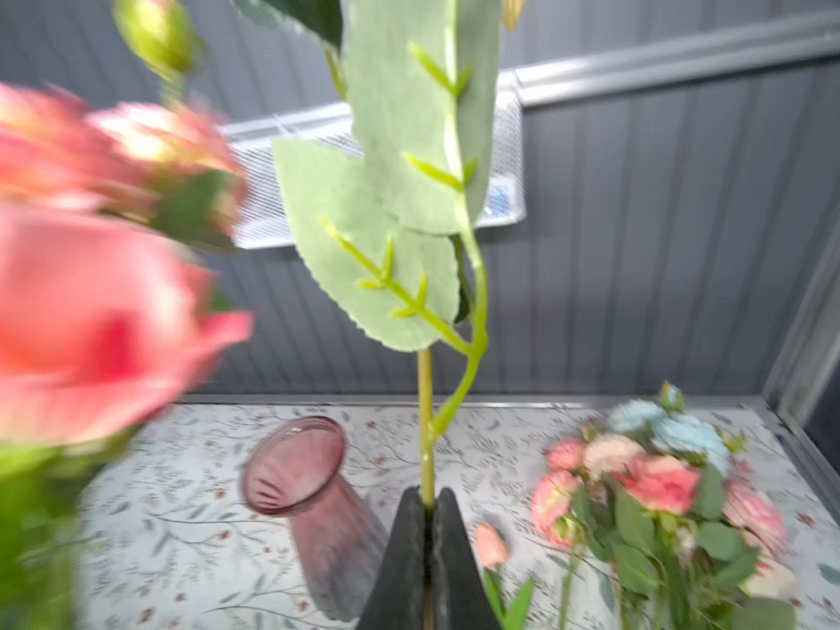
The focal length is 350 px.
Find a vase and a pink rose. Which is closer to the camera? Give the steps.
Vase: pixel (342, 521), depth ≈ 35.5 cm
Pink rose: pixel (83, 333), depth ≈ 8.1 cm
Comparison: 8.1 < 35.5
Answer: pink rose
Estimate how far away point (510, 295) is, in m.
0.553
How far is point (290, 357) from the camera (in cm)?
71.5
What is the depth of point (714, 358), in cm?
54.7
